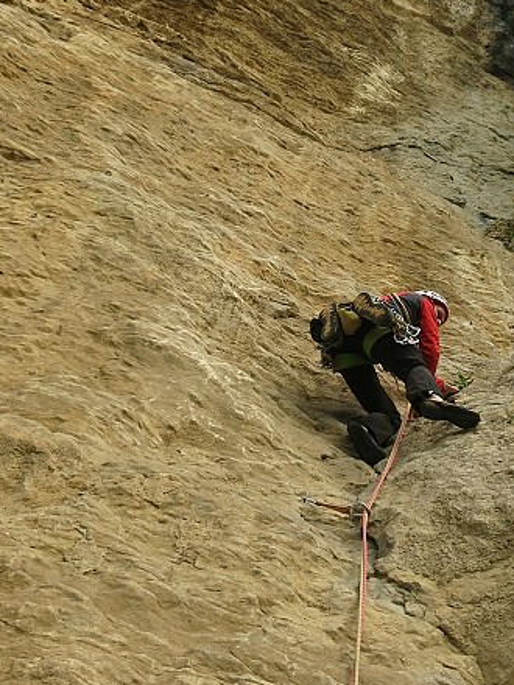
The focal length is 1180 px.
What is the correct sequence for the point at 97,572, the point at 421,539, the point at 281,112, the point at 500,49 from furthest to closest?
the point at 500,49 > the point at 281,112 > the point at 421,539 > the point at 97,572

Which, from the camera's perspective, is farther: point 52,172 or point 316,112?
point 316,112

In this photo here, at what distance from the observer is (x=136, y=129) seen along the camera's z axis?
9183 mm

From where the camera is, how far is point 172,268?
7407 mm

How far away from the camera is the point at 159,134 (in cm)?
935

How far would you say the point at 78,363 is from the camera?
6052mm

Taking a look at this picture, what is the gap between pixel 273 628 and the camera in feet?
14.9

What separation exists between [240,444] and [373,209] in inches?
191

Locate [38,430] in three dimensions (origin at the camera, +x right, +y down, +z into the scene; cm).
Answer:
(-95, 38, 529)

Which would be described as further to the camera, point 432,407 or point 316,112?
point 316,112

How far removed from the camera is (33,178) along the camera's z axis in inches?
307

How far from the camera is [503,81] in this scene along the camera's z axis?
48.4 feet

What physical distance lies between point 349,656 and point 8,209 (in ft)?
12.9

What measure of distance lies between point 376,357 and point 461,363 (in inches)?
51.5

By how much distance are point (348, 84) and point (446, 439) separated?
7118 mm

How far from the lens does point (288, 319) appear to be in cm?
792

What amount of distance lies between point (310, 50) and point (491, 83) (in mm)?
2759

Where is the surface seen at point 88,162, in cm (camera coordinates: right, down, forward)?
(-115, -124, 823)

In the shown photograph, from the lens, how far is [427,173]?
1207cm

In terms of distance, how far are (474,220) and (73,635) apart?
8.16 meters

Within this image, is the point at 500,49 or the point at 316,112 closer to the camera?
the point at 316,112

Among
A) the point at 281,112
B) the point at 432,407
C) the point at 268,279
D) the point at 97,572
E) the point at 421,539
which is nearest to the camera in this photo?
the point at 97,572

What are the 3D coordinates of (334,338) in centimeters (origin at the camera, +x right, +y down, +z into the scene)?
(48, -3, 730)
